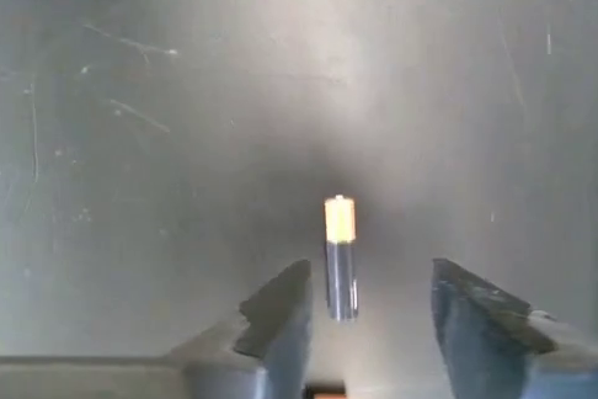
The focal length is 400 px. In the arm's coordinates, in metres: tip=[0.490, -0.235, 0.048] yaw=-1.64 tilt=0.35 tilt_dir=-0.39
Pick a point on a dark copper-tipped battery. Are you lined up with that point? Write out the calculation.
Dark copper-tipped battery: at (342, 259)
Going straight down, the gripper lands at: (348, 255)
Error right in the picture ≈ -0.002 m
Error up in the picture ≈ -0.001 m
Picture right, in the arm's axes = (cos(yaw), sin(yaw)) = (cos(-1.64), sin(-1.64)) = (-0.069, -0.998)
Picture up, in the arm's axes = (-sin(yaw), cos(yaw)) = (0.998, -0.069)
Move = error right × picture right + error up × picture up = -0.002 × (-0.069, -0.998) + (-0.001) × (0.998, -0.069) = (-0.001, 0.002) m
New position = tip + move = (0.490, -0.235) + (-0.001, 0.002) = (0.489, -0.233) m
Length of the move = √((-0.001)² + 0.002²) = 0.002 m
Lined up (within 0.02 m)? 0.002 < 0.02, so yes
